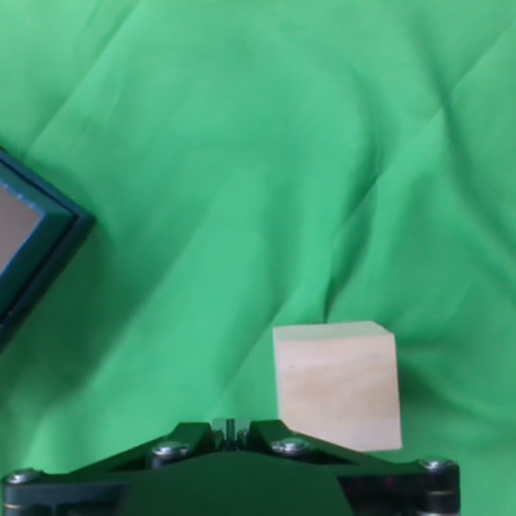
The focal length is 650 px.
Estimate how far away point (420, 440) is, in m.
0.39
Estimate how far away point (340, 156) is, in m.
0.39
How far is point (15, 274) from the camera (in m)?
0.33
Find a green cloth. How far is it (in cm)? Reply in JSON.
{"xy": [402, 164], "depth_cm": 38.4}
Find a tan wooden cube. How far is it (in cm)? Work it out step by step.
Pixel: (334, 357)
Endpoints: (278, 392), (397, 384)
Span in the image = sqrt((397 - 278)**2 + (392 - 384)**2) = 119 px
Real span ~ 6.0 cm
Depth = focal length * real span / span in the image = 650 * 6.0 / 119 = 32.8 cm
